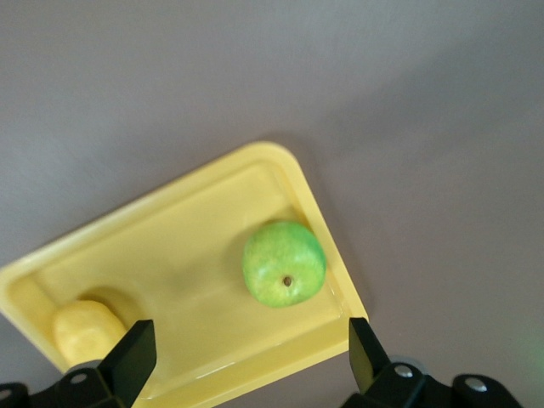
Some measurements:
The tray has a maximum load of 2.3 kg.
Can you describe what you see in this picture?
A yellow tray on a plain grey surface holds a green apple and a rounded yellow object, with two black gripper fingers at the bottom edge.
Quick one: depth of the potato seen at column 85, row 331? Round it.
The depth is 32 cm.
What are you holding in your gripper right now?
Nothing; the fingers are open.
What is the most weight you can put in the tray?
2.3 kg
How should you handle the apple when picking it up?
Grip it gently to avoid bruising.
